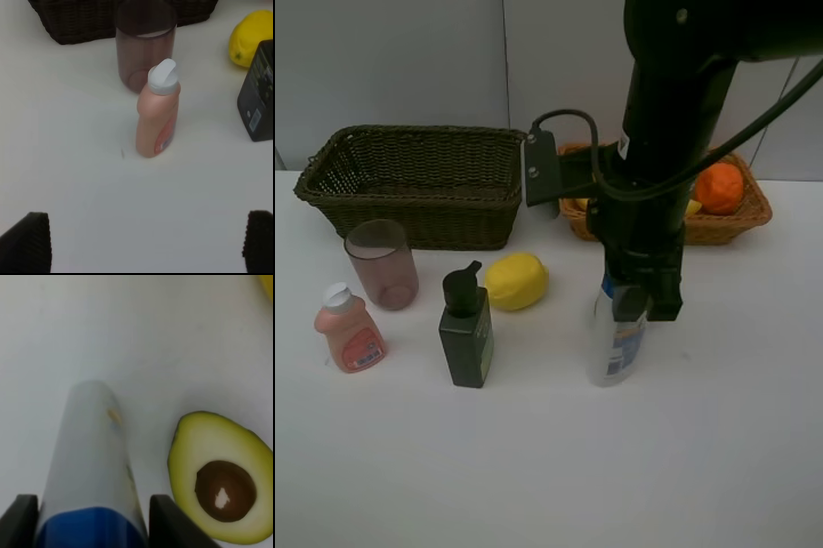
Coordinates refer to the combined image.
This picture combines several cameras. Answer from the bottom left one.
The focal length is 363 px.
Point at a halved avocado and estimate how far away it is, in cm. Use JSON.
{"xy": [218, 478], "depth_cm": 21.6}
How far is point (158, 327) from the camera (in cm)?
23.5
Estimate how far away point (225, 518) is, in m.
0.217
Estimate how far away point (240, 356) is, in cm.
24.5
